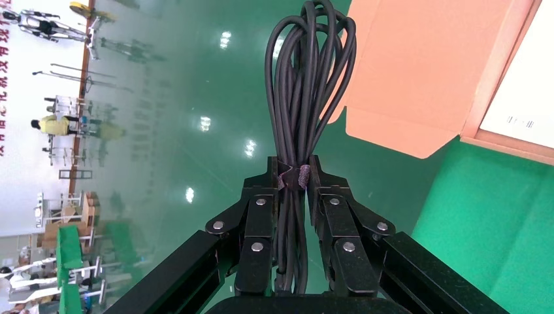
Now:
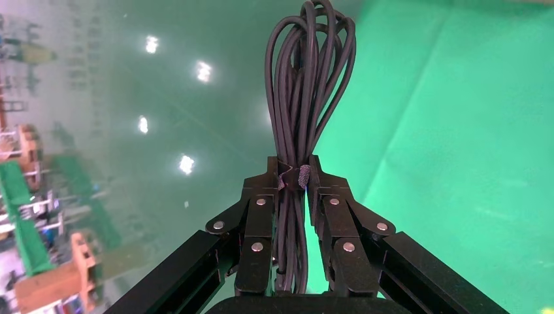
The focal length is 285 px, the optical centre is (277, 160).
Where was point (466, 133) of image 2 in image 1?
out of view
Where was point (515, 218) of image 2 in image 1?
out of view
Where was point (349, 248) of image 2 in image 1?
on the gripper
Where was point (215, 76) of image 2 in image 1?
hidden
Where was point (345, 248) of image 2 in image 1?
on the gripper
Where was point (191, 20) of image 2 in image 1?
[257, 123]
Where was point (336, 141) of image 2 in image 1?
hidden
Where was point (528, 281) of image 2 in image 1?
out of view
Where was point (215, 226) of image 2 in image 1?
on the gripper
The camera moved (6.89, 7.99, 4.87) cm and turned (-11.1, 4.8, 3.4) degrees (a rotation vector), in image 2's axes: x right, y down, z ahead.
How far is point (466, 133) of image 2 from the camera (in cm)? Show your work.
In image 1: out of view, so can't triangulate
Depth by eye ≈ 31.9 cm
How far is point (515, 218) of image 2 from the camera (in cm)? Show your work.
In image 1: out of view, so can't triangulate
Depth by eye ≈ 30.5 cm
